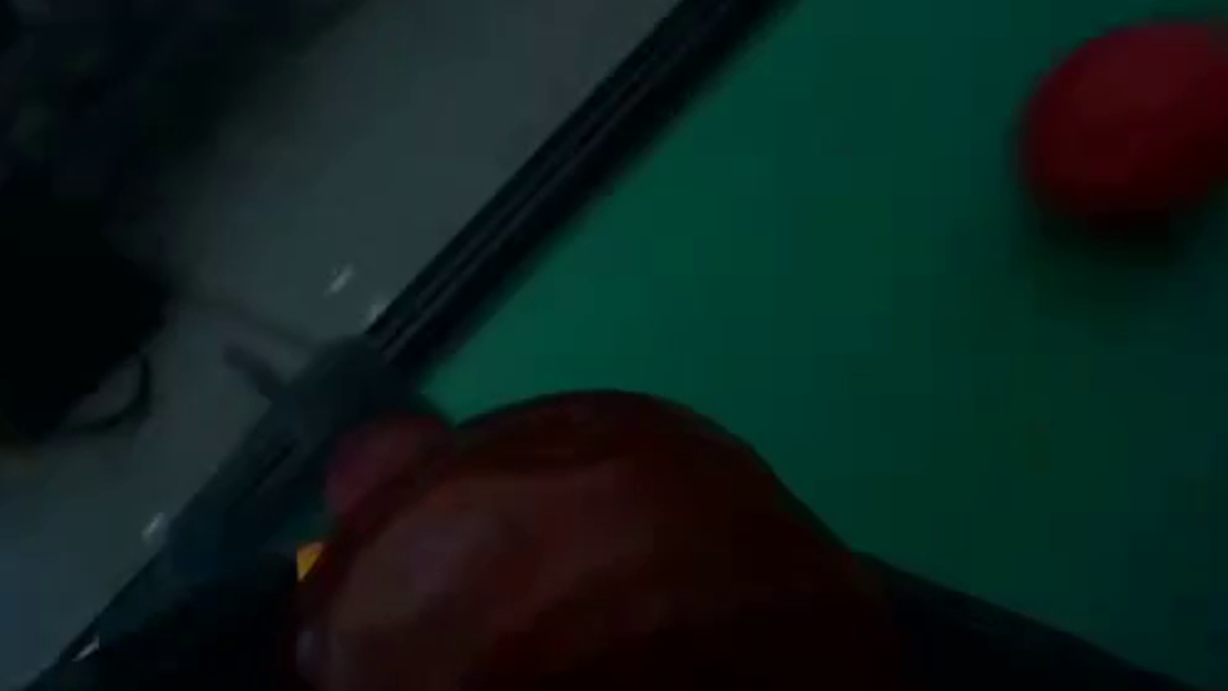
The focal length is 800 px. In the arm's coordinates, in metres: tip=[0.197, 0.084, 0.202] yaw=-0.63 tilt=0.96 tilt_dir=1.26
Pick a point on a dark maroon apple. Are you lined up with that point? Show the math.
Dark maroon apple: pixel (595, 642)
Where the gripper would land if it went straight down: (575, 591)
Offset right in the picture ≈ 0.012 m
Offset up in the picture ≈ -0.017 m
Picture right, in the arm's axes = (cos(yaw), sin(yaw)) = (cos(-0.63), sin(-0.63)) = (0.808, -0.589)
Picture up, in the arm's axes = (-sin(yaw), cos(yaw)) = (0.589, 0.808)
Move = offset right * picture right + offset up * picture up = 0.012 * (0.808, -0.589) + (-0.017) * (0.589, 0.808) = (0.000, -0.021) m
Target = tip + move = (0.197, 0.084) + (0.000, -0.021) = (0.197, 0.063) m
Length of the move = sqrt(0.000^2 + (-0.021)^2) = 0.021 m
Lined up (within 0.02 m)? 0.021 >= 0.02, so no
